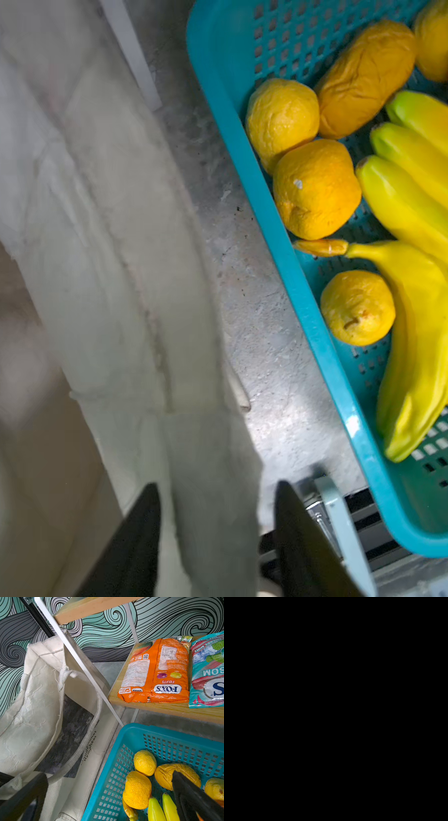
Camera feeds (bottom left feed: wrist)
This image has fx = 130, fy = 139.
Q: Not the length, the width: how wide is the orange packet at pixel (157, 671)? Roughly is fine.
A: Around 5 in.
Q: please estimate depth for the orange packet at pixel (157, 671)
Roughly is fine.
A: Around 10 in.
